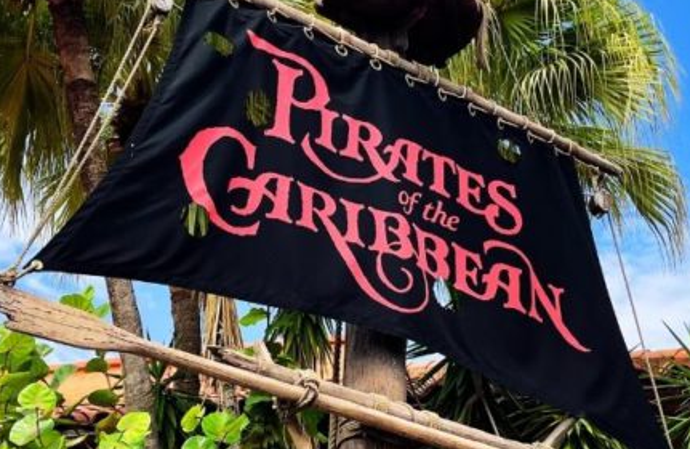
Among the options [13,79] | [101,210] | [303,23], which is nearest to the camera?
[101,210]

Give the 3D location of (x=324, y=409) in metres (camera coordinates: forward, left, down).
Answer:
(6.03, 0.10, 0.85)

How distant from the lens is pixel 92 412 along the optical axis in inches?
275

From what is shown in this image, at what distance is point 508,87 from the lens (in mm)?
9317

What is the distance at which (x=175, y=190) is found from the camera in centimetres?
582

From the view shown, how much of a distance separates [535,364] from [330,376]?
50.7 inches

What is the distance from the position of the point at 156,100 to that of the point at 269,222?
768mm

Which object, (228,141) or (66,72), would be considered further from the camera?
(66,72)

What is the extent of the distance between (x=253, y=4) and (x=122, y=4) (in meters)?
2.35

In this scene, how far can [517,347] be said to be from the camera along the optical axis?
6.78 metres

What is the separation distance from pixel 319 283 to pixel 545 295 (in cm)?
161

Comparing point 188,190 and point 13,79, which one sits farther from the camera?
point 13,79

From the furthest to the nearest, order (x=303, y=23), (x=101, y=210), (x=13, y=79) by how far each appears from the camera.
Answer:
(x=13, y=79) → (x=303, y=23) → (x=101, y=210)

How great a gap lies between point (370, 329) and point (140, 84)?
112 inches

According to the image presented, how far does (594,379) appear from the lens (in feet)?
23.1

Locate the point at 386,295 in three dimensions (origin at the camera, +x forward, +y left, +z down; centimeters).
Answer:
(627, -20, 34)

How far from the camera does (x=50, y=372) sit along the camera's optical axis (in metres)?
6.83

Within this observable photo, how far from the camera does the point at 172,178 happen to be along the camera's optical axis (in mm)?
5842

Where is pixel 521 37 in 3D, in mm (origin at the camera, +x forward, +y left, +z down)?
(9452, -1267, -1345)

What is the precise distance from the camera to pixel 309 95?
6.56m

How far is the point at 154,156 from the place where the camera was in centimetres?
585

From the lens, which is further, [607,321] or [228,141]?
[607,321]

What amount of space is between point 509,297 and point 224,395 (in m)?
1.60
